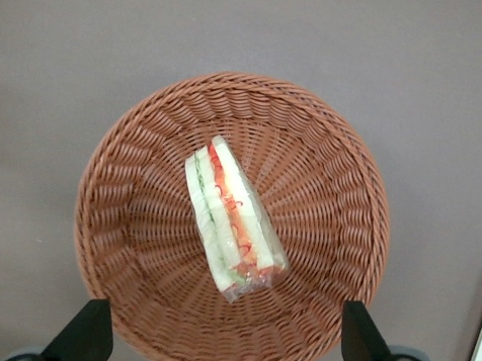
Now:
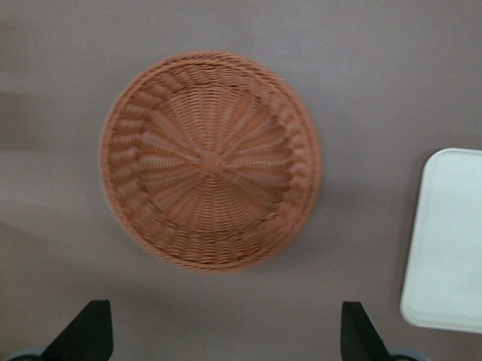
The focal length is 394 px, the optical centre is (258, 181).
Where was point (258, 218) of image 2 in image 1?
[280, 309]
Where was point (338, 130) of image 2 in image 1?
[402, 211]
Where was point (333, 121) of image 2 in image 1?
[398, 199]
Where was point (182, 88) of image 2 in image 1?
[214, 118]
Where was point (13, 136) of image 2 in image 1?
out of view
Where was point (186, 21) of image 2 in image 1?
[236, 35]
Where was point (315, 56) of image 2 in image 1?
[390, 113]
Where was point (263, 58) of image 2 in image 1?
[326, 102]
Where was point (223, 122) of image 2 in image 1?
[259, 174]
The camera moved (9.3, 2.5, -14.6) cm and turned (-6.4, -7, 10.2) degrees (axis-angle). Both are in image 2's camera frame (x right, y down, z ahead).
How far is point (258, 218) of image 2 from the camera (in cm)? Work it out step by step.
In image 1: (280, 309)
Lens distortion: small
Corrected for the turn = (280, 309) rotated by (6.4, 7, -10.2) degrees = (346, 254)
Disparity in x = 346 − 258 = 88 px
Pixels from centre = 346 − 258 = 88 px
Depth = (focal length × move right − pixels from centre × move ahead) ÷ disparity = (394 × 9.3 − 88 × (-14.6)) ÷ 88 = (3664.2 − (-1284.8)) ÷ 88 = 4949 ÷ 88 = 56.2 cm
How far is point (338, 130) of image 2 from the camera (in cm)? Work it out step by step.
In image 1: (402, 211)
Lens distortion: small
Corrected for the turn = (402, 211) rotated by (6.4, 7, -10.2) degrees = (459, 136)
Disparity in x = 459 − 338 = 121 px
Pixels from centre = 459 − 258 = 201 px
Depth = (focal length × move right − pixels from centre × move ahead) ÷ disparity = (394 × 9.3 − 201 × (-14.6)) ÷ 121 = (3664.2 − (-2934.6)) ÷ 121 = 6598.8 ÷ 121 = 54.5 cm
